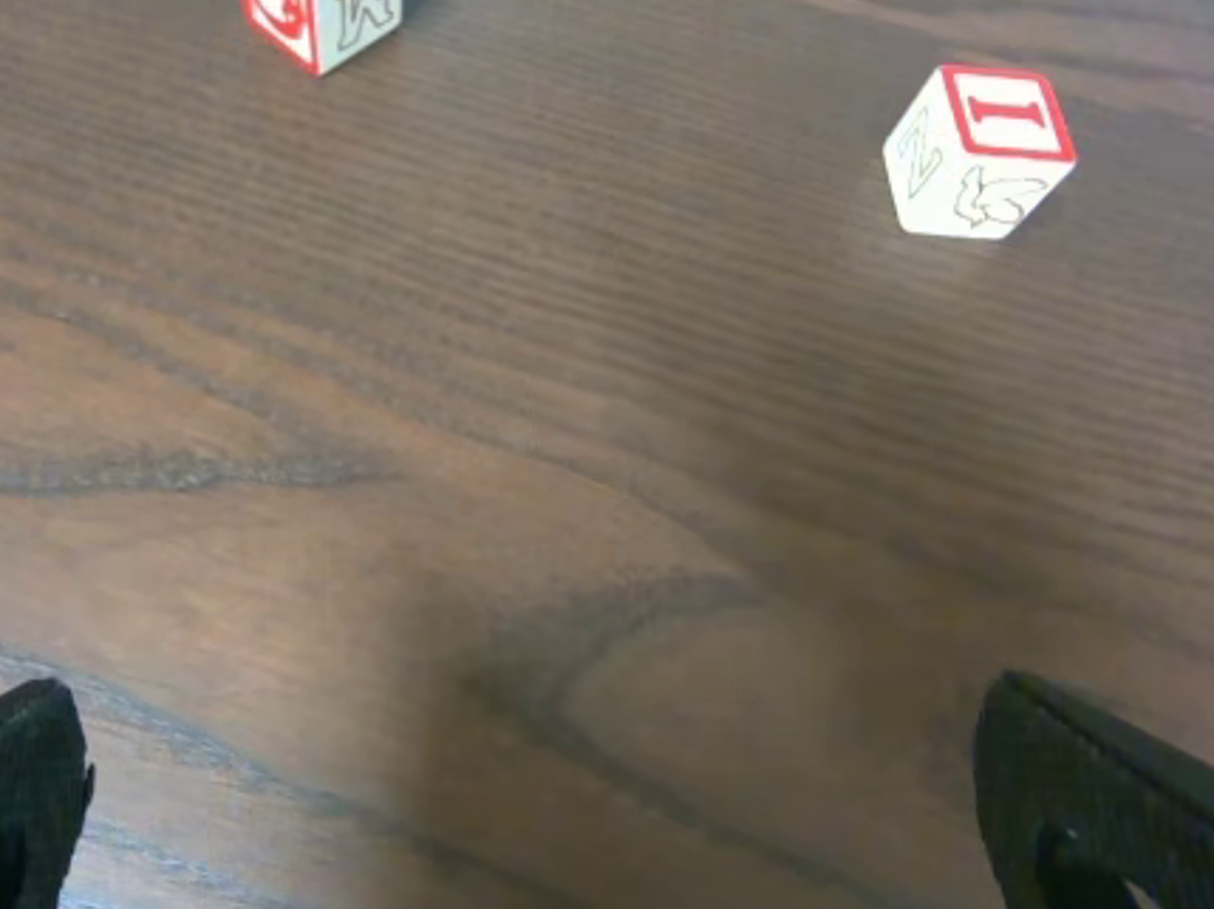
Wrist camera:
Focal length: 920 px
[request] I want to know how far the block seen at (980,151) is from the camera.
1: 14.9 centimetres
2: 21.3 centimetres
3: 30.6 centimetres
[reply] 2
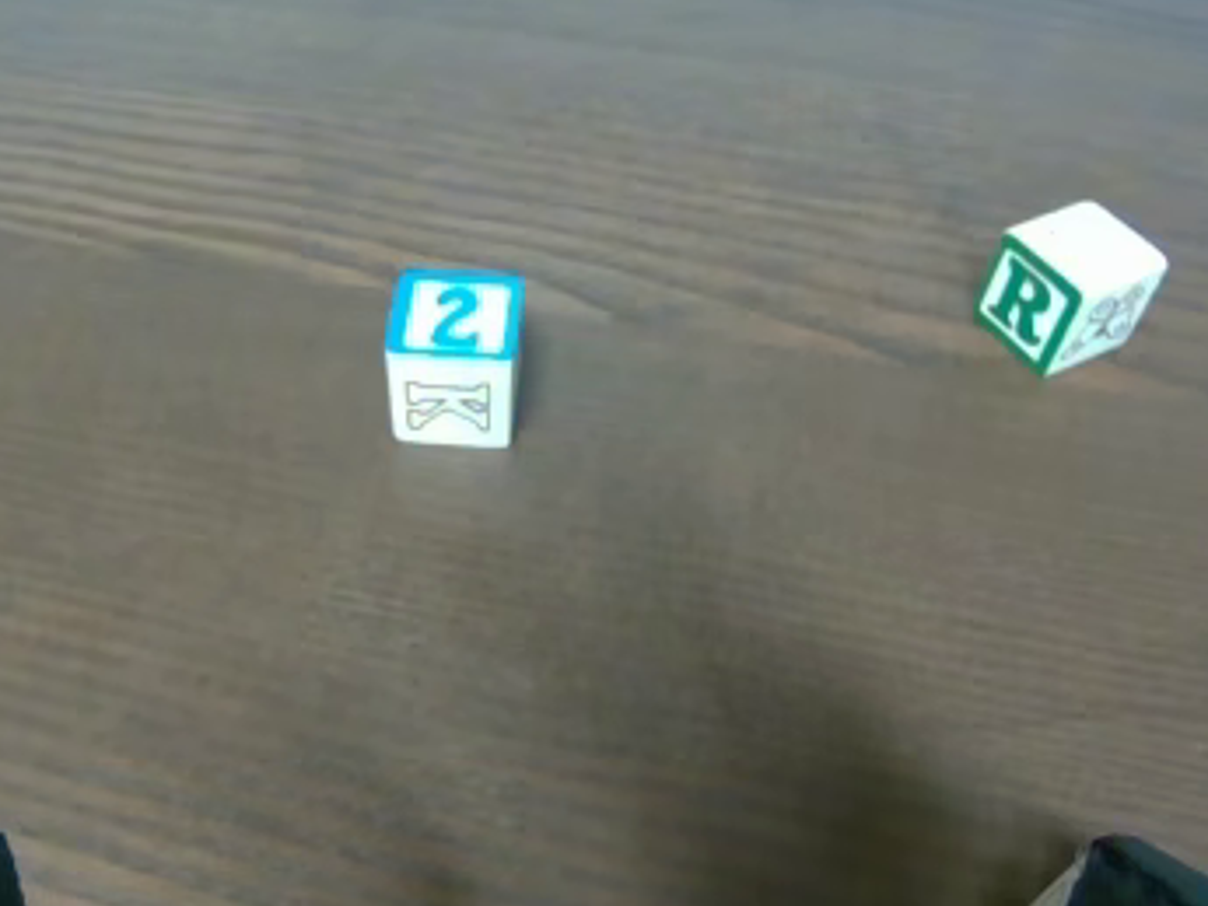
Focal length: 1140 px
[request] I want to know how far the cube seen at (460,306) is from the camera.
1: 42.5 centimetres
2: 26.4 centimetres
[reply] 2
